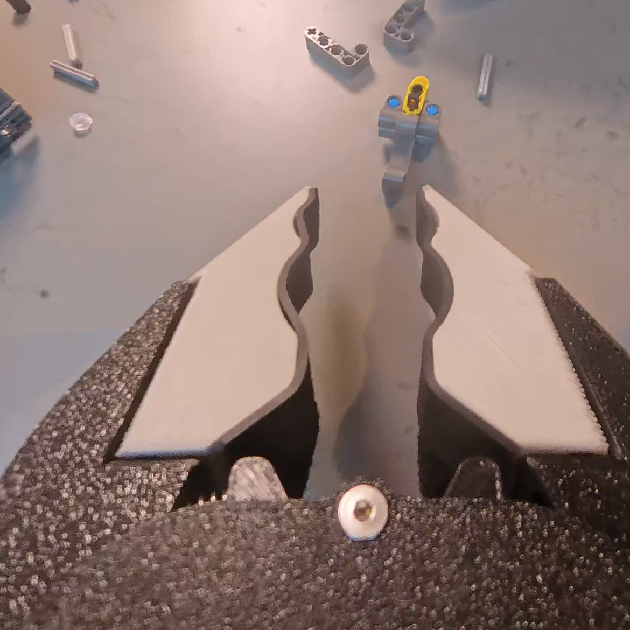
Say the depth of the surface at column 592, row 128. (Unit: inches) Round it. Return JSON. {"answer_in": 6}
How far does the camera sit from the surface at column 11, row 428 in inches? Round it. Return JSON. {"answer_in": 7}
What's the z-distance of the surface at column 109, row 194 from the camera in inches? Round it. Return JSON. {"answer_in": 7}
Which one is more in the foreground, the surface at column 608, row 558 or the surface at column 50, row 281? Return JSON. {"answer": "surface at column 608, row 558"}
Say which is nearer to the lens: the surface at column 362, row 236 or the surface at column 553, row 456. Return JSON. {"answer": "surface at column 553, row 456"}
